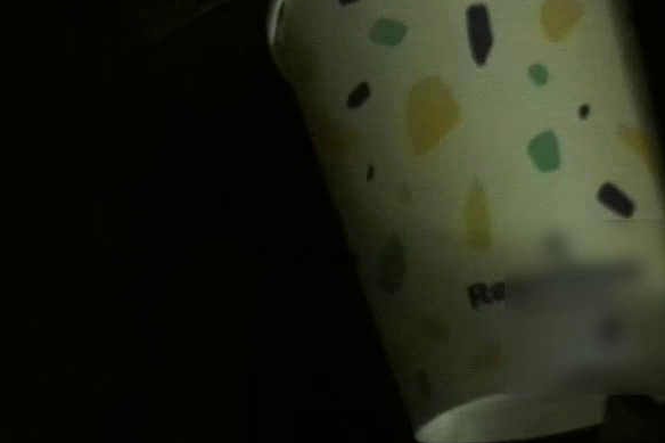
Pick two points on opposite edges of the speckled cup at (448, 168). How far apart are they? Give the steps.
True size ~ 6.8 cm
Edges: (332, 192), (650, 128)
Size in the image = sqrt((650 - 332)**2 + (192 - 128)**2) = 324 px
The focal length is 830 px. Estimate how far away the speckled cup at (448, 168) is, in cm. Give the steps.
Distance from the camera = focal length * true size / size in the image = 830 * 6.8 / 324 = 17.4 cm
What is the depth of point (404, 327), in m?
0.18
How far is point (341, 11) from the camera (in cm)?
19.3
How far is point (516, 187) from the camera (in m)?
0.17
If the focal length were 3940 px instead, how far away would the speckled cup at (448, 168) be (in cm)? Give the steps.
Distance from the camera = focal length * true size / size in the image = 3940 * 6.8 / 324 = 82.7 cm
